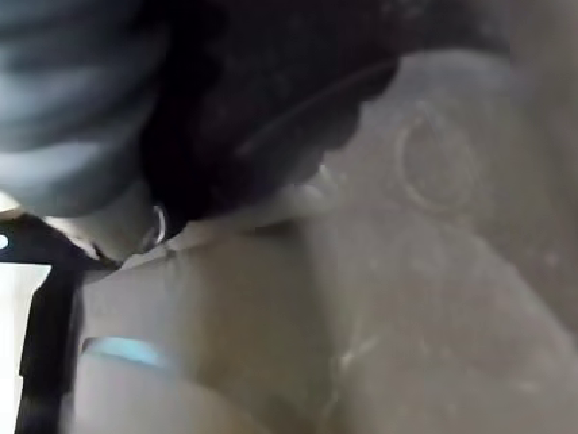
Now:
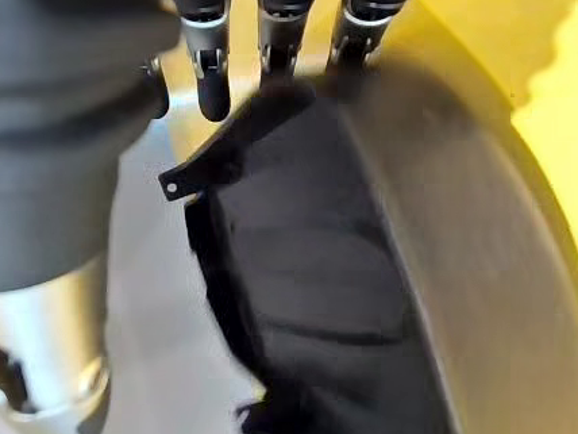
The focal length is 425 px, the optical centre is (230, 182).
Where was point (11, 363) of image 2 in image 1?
moved
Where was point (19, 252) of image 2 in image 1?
moved
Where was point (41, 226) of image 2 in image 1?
moved
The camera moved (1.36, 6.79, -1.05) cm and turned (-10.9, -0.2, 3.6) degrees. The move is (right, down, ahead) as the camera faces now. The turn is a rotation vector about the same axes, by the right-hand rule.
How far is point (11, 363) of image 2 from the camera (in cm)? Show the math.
In image 1: it moved, so can't triangulate
Estimated depth: about 8.3 cm
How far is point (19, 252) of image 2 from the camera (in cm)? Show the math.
In image 1: it moved, so can't triangulate
Estimated depth: about 6.8 cm
